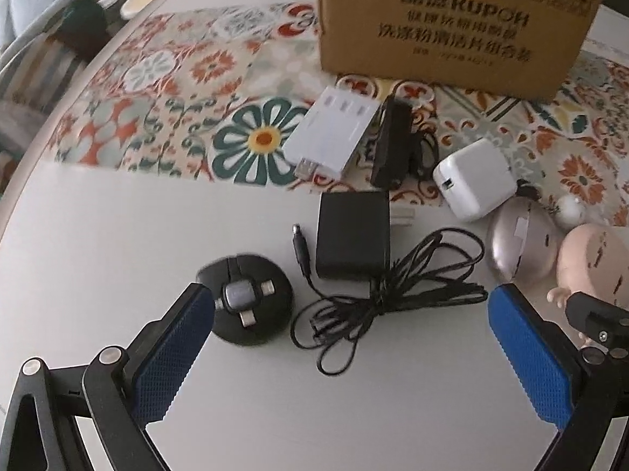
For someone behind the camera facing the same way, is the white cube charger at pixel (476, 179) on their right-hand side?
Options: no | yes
yes
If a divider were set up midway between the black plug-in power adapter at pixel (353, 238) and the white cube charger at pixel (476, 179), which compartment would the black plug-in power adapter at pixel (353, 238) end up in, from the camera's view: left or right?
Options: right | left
left
